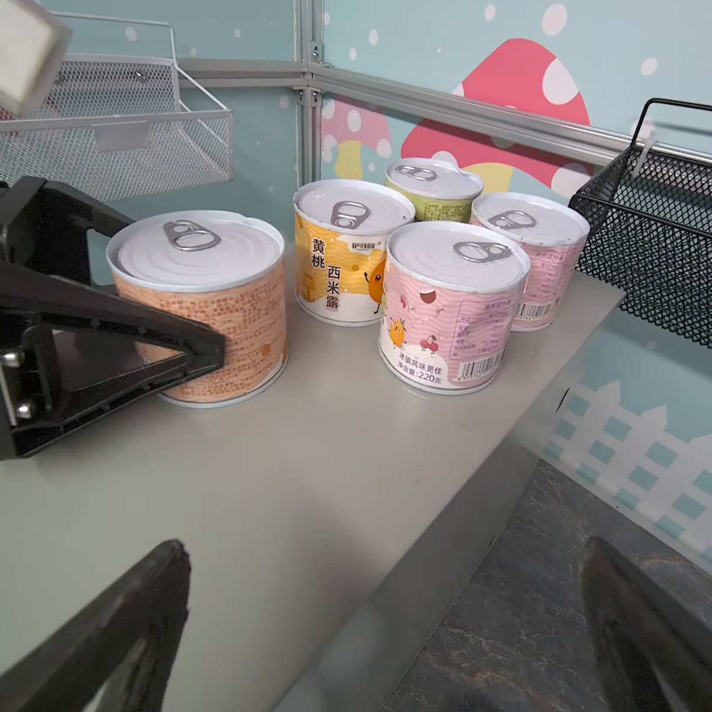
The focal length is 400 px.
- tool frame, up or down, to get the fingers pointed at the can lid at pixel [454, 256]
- up
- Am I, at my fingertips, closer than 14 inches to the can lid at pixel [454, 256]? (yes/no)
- yes
